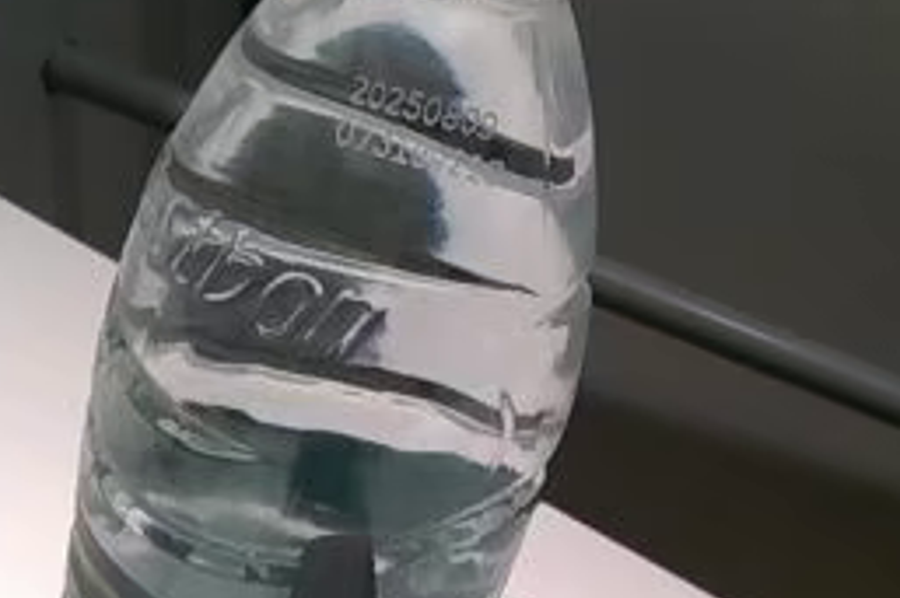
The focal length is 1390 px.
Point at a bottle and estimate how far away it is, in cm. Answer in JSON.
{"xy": [351, 281], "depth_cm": 15.6}
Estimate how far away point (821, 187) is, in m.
0.826
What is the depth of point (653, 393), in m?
0.931
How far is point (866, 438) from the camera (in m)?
0.902
